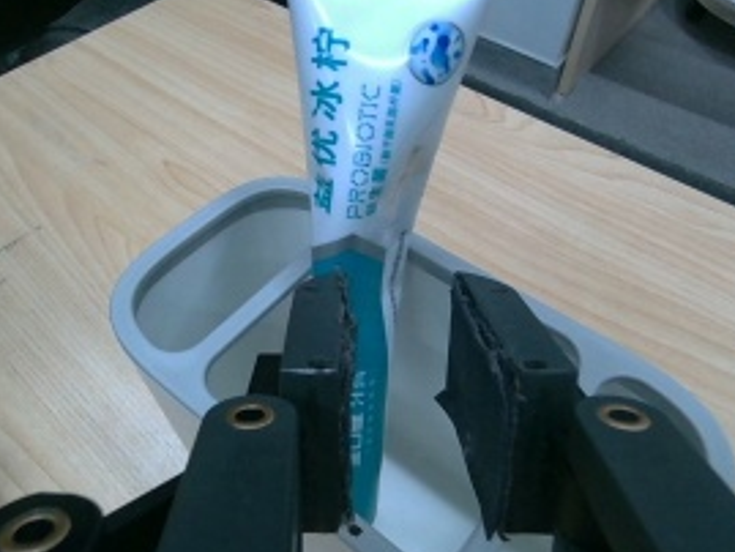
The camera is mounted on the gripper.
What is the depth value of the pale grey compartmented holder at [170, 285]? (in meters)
approximately 0.171 meters
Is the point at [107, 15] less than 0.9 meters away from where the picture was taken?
no
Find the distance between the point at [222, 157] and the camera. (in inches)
approximately 14.1 inches
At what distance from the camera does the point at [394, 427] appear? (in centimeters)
approximately 23.0 centimeters
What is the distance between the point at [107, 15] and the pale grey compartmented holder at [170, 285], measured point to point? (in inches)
approximately 61.8 inches
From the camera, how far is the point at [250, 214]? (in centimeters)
approximately 18.6 centimeters
